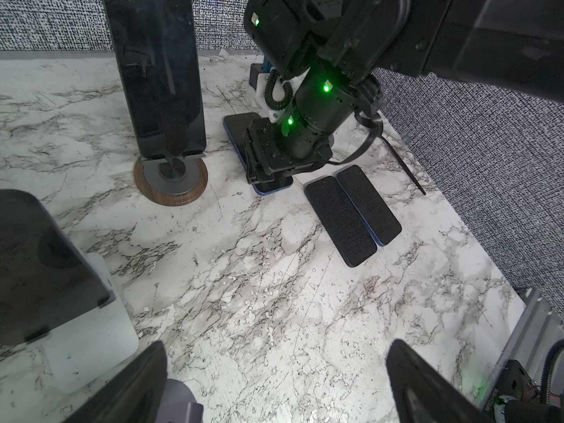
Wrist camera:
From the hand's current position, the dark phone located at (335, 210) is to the right.
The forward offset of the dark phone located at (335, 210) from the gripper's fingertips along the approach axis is 302 mm.
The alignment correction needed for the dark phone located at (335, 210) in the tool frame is 105 mm right and 81 mm down.
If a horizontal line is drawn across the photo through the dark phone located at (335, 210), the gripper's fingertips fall below it.
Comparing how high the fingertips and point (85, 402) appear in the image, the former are higher.
